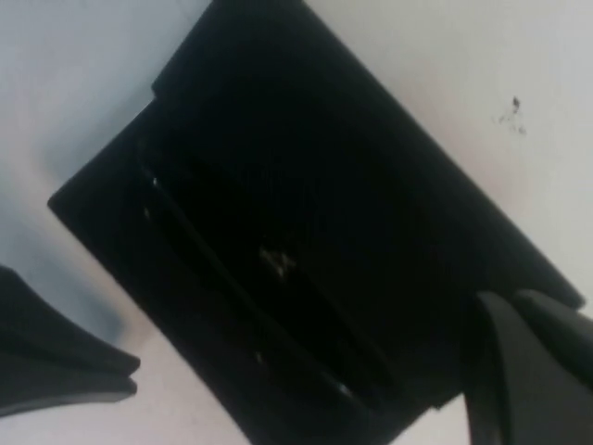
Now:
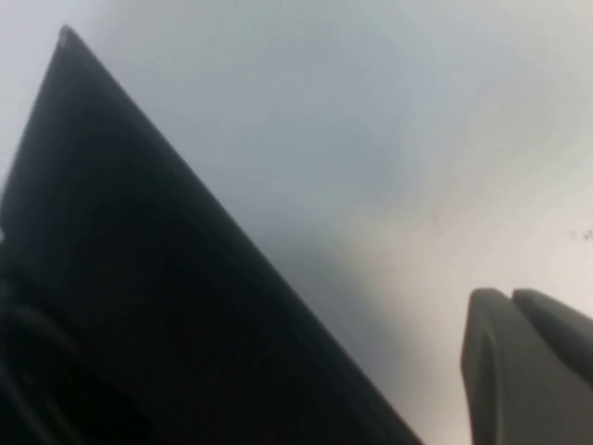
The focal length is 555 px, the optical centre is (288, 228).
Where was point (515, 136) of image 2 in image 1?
[453, 66]
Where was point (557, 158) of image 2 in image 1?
[478, 79]
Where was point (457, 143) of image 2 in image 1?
[419, 71]
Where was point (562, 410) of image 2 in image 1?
on the gripper
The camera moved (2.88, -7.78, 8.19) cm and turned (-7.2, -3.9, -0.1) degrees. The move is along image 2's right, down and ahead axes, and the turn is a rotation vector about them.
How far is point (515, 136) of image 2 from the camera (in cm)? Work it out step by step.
Same point in image 1: (453, 66)
Lens distortion: small
With the camera's turn undone = (453, 66) rotated by (7.2, 3.9, 0.1) degrees = (504, -18)
Shift in y = -18 − 136 = -154 px
Pixels from centre = -18 − 228 = -246 px
Depth = (focal length × move down − pixels from centre × move ahead) ÷ shift = (555 × (-7.78) − (-246) × 8.19) ÷ (-154) = (-4317.9 − (-2014.74)) ÷ (-154) = -2303.16 ÷ (-154) = 15.0 cm
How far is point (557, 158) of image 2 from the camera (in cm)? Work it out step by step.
Same point in image 1: (478, 79)
Lens distortion: small
With the camera's turn undone = (478, 79) rotated by (7.2, 3.9, 0.1) degrees = (531, -4)
Shift in y = -4 − 158 = -162 px
Pixels from centre = -4 − 228 = -232 px
Depth = (focal length × move down − pixels from centre × move ahead) ÷ shift = (555 × (-7.78) − (-232) × 8.19) ÷ (-162) = (-4317.9 − (-1900.08)) ÷ (-162) = -2417.82 ÷ (-162) = 14.9 cm
